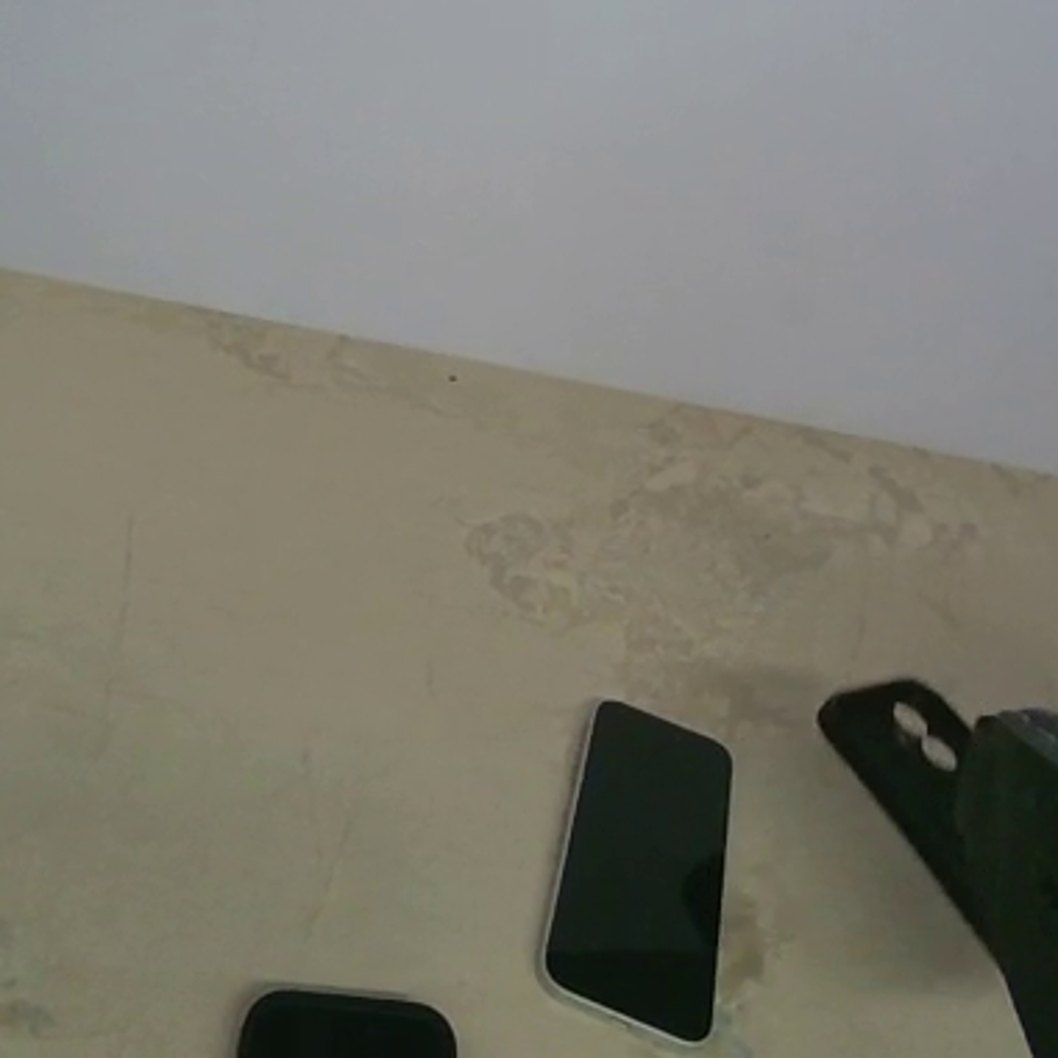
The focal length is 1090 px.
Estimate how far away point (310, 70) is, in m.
0.61
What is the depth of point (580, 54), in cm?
61.1
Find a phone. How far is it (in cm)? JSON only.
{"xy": [633, 931], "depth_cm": 43.5}
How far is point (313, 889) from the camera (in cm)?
41.9
